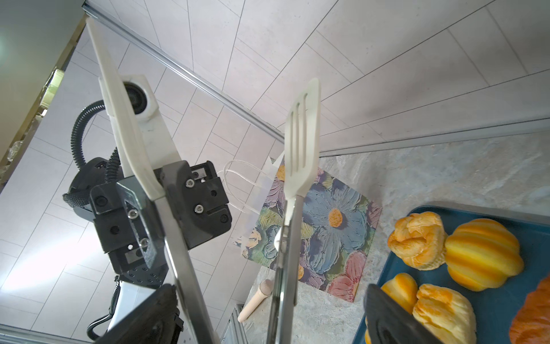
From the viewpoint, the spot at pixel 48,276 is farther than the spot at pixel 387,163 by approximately 0.20 metres.
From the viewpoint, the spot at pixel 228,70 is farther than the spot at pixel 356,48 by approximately 0.27 metres.
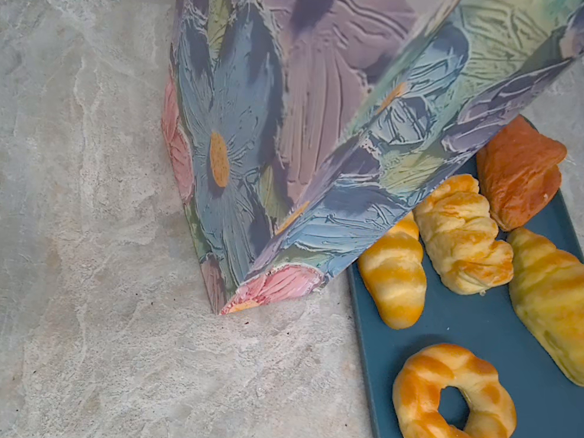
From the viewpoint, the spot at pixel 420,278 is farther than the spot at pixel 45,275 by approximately 0.09 metres.
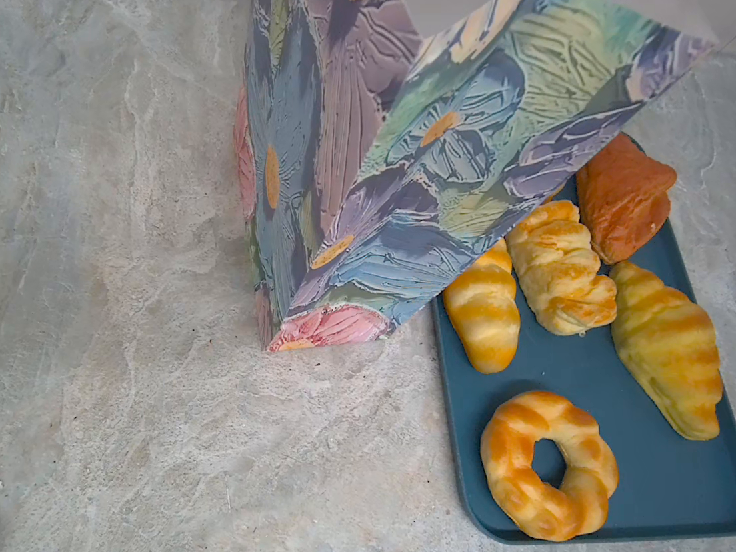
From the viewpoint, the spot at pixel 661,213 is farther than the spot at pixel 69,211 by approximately 0.19 metres.
